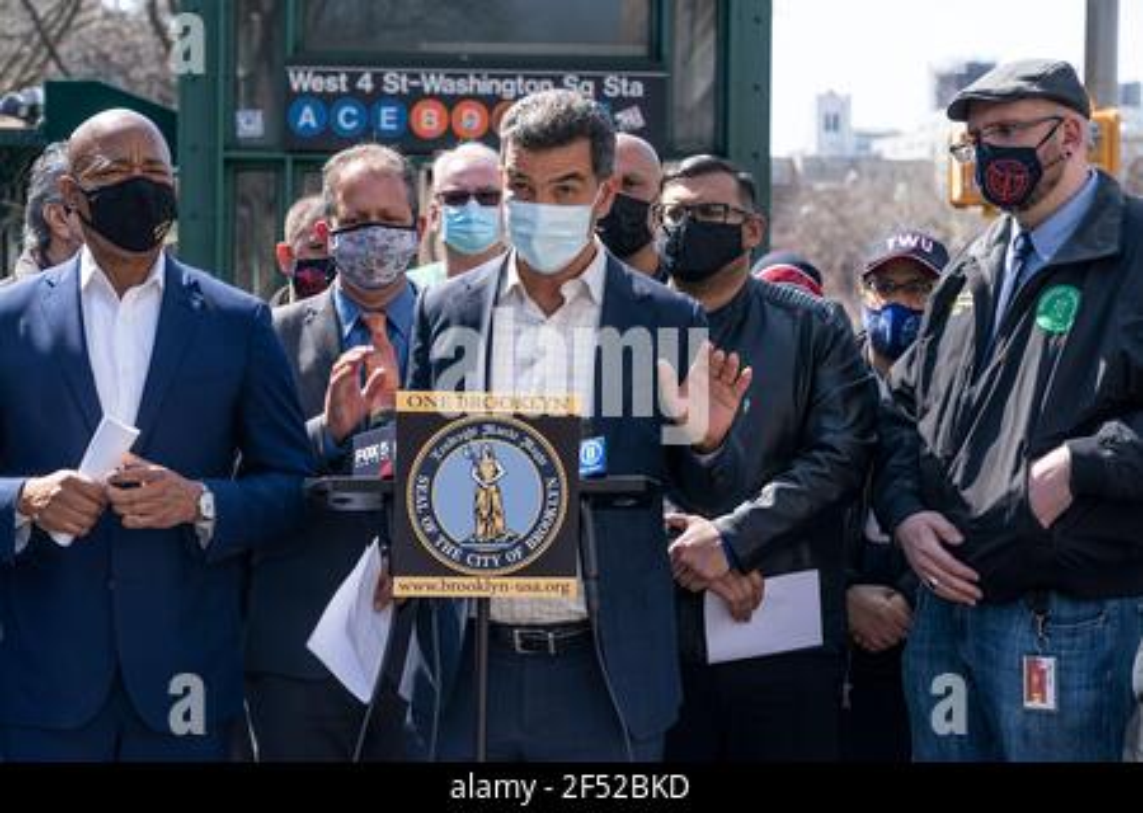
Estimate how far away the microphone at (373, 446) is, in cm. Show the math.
Edges: (380, 425), (380, 477)
Real size across the line of sight ≈ 12.3 cm
Apparent size = 477 − 425 = 52 px
Focal length ≈ 2200 px
Distance = focal length × real size ÷ apparent size = 2200 × 12.3 ÷ 52 = 520.4 cm
